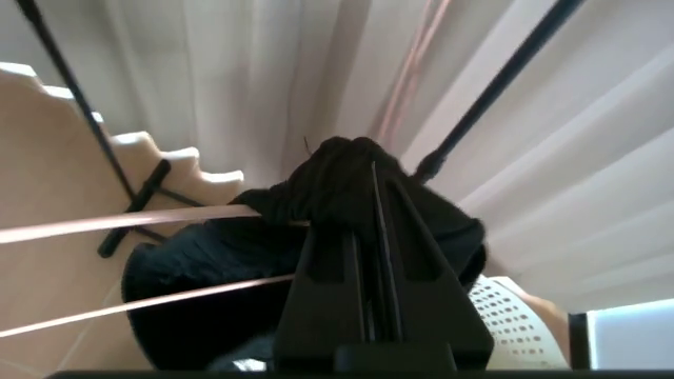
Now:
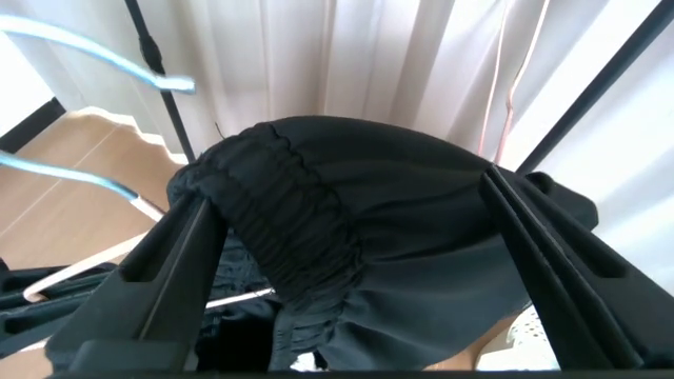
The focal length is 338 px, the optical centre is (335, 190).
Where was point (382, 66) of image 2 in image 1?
[312, 25]
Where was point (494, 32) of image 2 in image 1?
out of view
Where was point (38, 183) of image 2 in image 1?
out of view
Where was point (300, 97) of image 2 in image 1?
[224, 59]
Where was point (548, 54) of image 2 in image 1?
[480, 19]
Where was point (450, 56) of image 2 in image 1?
[382, 16]
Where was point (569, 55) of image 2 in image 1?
[501, 21]
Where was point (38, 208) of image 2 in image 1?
out of view
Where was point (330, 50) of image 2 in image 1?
[252, 2]
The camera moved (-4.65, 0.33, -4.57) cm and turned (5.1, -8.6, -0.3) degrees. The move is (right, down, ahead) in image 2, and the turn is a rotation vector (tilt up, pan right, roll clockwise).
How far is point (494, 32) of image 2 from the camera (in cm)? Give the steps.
In image 1: out of view, so can't triangulate
Depth by eye ~ 58.4 cm
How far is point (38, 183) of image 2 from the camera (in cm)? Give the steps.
In image 1: out of view, so can't triangulate
Depth by eye ~ 143.2 cm
